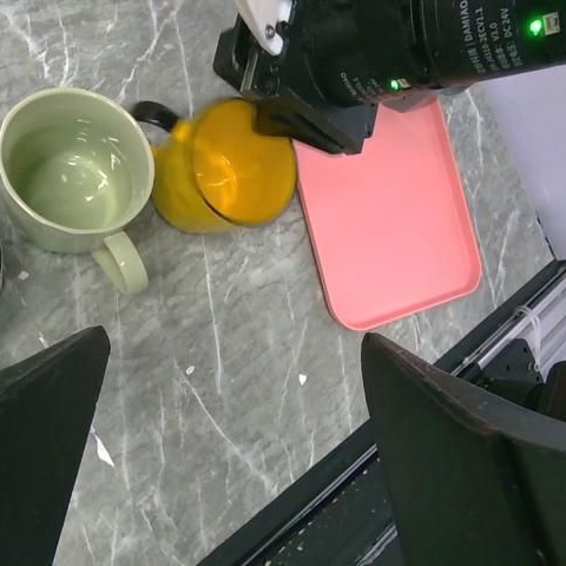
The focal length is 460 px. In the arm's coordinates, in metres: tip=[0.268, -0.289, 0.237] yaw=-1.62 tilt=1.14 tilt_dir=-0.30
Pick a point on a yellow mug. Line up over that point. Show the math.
Yellow mug: pixel (224, 176)
Spot straight below the gripper: (104, 359)
Offset right in the picture ≈ 0.068 m
Offset up in the picture ≈ 0.139 m
Picture right, in the arm's axes = (cos(yaw), sin(yaw)) = (cos(-1.62), sin(-1.62)) = (-0.049, -0.999)
Picture up, in the arm's axes = (-sin(yaw), cos(yaw)) = (0.999, -0.049)
Move = offset right × picture right + offset up × picture up = 0.068 × (-0.049, -0.999) + 0.139 × (0.999, -0.049) = (0.136, -0.075) m
New position = tip + move = (0.268, -0.289) + (0.136, -0.075) = (0.404, -0.364) m
Length of the move = √(0.136² + (-0.075)²) = 0.155 m
Lined up before moving (within 0.02 m)? 0.155 ≥ 0.02, so no
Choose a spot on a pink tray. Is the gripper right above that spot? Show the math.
Pink tray: pixel (392, 235)
Spot straight below the gripper: (104, 359)
Offset right in the picture ≈ 0.282 m
Offset up in the picture ≈ 0.137 m
Picture right, in the arm's axes = (cos(yaw), sin(yaw)) = (cos(-1.62), sin(-1.62)) = (-0.049, -0.999)
Picture up, in the arm's axes = (-sin(yaw), cos(yaw)) = (0.999, -0.049)
Move = offset right × picture right + offset up × picture up = 0.282 × (-0.049, -0.999) + 0.137 × (0.999, -0.049) = (0.123, -0.288) m
New position = tip + move = (0.268, -0.289) + (0.123, -0.288) = (0.391, -0.577) m
Length of the move = √(0.123² + (-0.288)²) = 0.313 m
Lined up (within 0.02 m)? 0.313 ≥ 0.02, so no
